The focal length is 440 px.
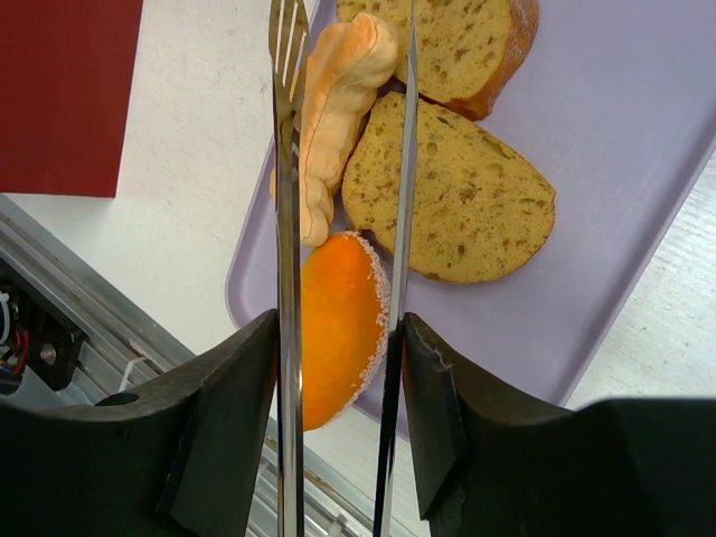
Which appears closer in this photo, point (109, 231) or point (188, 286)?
point (188, 286)

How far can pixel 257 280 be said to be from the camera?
0.31m

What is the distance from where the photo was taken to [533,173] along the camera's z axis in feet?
0.68

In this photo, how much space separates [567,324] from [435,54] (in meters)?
0.16

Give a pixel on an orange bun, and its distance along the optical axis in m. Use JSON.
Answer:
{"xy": [336, 324], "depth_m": 0.228}

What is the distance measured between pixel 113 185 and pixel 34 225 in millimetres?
133

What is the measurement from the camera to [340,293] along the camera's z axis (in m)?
0.23

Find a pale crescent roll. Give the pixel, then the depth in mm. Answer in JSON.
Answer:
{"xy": [336, 101], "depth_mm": 223}

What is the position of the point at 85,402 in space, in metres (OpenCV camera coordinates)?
(-0.257, 0.120, 0.408)

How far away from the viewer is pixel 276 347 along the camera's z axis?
5.54 inches

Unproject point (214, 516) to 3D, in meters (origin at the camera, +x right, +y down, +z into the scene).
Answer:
(-0.028, 0.047, 0.084)

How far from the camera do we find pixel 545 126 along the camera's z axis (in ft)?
0.74

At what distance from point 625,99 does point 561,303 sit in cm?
10.5

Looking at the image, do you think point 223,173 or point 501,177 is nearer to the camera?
point 501,177

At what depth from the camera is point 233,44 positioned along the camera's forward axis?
0.30 meters

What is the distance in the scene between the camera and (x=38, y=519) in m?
0.04

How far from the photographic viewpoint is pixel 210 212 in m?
0.32

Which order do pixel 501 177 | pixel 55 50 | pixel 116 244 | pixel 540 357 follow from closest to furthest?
1. pixel 501 177
2. pixel 540 357
3. pixel 55 50
4. pixel 116 244

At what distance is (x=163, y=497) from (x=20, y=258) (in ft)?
1.59
